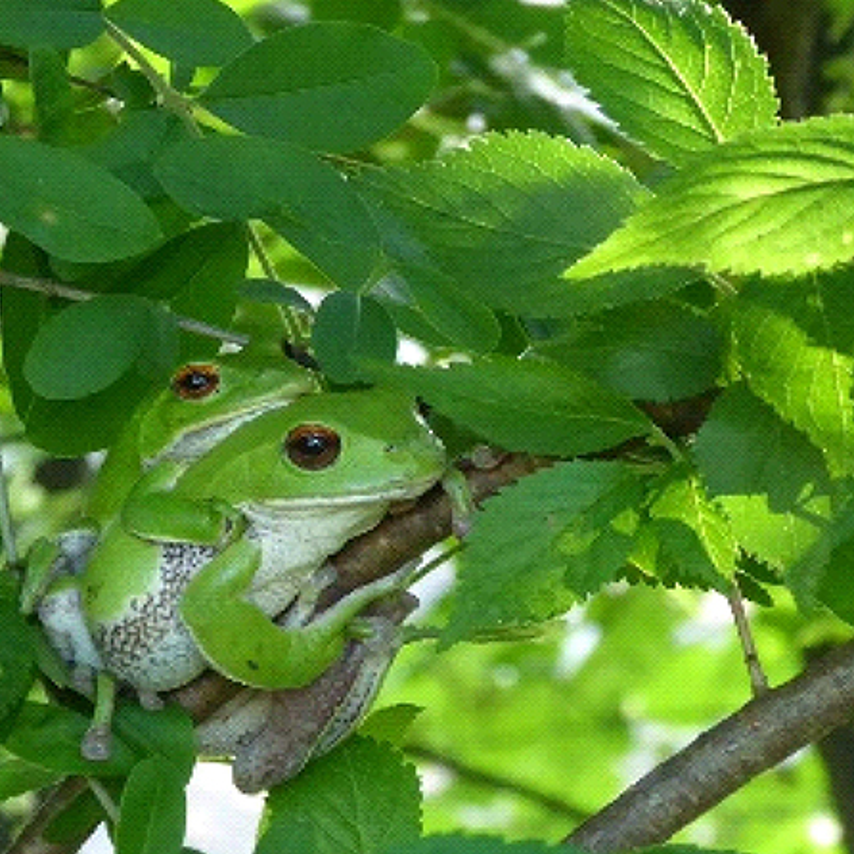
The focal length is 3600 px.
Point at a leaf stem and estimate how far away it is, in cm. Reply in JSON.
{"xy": [87, 295], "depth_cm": 57.6}
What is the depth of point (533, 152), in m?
0.522
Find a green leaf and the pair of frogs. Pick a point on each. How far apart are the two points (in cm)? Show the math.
Green leaf: pixel (514, 221), depth ≈ 51.9 cm
Pair of frogs: pixel (238, 556), depth ≈ 54.0 cm
Difference in the image plane ≈ 6.3 cm
Depth difference = 54.0 − 51.9 = 2.1 cm
Distance = √(difference in the image plane² + depth difference²) = √(6.3² + 2.1²) = 6.6 cm
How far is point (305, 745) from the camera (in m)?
0.552
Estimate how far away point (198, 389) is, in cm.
55.5
